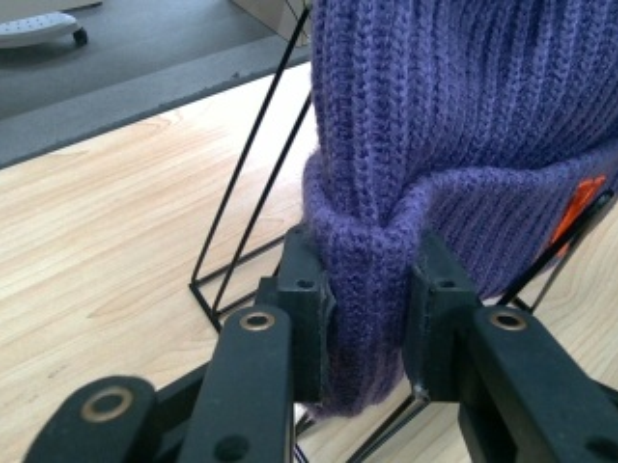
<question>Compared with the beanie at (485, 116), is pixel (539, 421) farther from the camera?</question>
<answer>Nope.</answer>
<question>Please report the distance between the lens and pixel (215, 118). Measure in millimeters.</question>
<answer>About 426 millimeters.</answer>
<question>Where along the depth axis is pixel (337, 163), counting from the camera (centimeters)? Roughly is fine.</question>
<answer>Approximately 8 centimeters.</answer>
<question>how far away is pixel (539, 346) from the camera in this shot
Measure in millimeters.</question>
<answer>I'd say 60 millimeters.</answer>
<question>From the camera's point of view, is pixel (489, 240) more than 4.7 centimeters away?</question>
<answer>Yep.</answer>
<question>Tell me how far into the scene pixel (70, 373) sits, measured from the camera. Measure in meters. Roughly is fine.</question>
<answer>The camera is 0.26 meters from pixel (70, 373).</answer>
